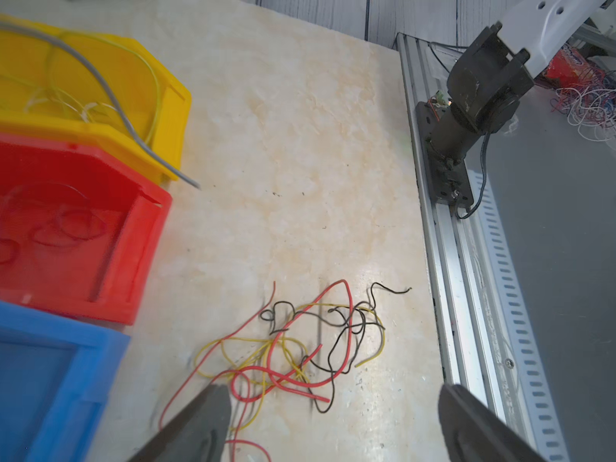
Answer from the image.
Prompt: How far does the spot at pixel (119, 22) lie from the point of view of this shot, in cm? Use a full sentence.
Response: In camera coordinates, the spot at pixel (119, 22) has a depth of 40 centimeters.

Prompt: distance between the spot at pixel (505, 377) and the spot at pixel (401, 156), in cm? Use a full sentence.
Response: The segment joining the spot at pixel (505, 377) and the spot at pixel (401, 156) has a length of 30 centimeters.

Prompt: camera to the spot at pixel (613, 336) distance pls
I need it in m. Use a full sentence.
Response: The estimated depth of the spot at pixel (613, 336) from the camera is 0.32 meters.

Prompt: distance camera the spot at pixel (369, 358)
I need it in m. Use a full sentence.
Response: The spot at pixel (369, 358) has a depth from the camera of 0.25 meters.

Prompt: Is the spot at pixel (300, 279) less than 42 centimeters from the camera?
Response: yes

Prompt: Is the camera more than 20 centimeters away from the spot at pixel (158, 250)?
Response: yes

